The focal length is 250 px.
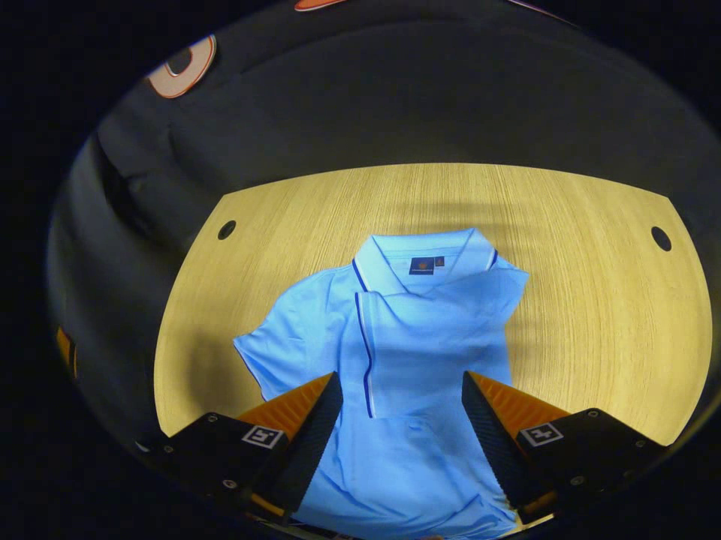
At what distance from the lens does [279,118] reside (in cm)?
30.5

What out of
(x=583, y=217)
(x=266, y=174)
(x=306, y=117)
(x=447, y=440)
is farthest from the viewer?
(x=266, y=174)

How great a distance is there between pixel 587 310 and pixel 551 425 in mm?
223

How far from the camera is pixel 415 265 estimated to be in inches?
10.94

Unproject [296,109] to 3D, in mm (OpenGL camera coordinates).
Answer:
(-111, 277, -282)

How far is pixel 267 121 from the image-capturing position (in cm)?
31.1

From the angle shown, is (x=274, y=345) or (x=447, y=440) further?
(x=274, y=345)

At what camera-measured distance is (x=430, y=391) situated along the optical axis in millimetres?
198

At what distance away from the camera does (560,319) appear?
0.617 ft

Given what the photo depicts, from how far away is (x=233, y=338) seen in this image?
317mm

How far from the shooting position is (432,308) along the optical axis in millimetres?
235

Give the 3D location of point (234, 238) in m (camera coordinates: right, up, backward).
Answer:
(-0.260, 0.074, -0.444)

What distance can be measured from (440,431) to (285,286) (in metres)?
0.280

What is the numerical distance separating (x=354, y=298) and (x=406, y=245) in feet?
0.323

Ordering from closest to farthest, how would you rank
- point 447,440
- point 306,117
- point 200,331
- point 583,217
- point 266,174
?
point 447,440 < point 583,217 < point 306,117 < point 200,331 < point 266,174

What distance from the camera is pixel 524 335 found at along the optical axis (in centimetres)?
19.7

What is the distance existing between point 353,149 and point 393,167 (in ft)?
0.269

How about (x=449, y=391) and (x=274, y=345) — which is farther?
(x=274, y=345)

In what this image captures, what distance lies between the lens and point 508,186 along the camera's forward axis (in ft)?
0.994

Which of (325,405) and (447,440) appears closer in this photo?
(325,405)

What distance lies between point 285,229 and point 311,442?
373 millimetres

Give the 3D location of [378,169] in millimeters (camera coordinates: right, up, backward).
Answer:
(28, 208, -408)

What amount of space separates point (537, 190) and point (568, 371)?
300mm
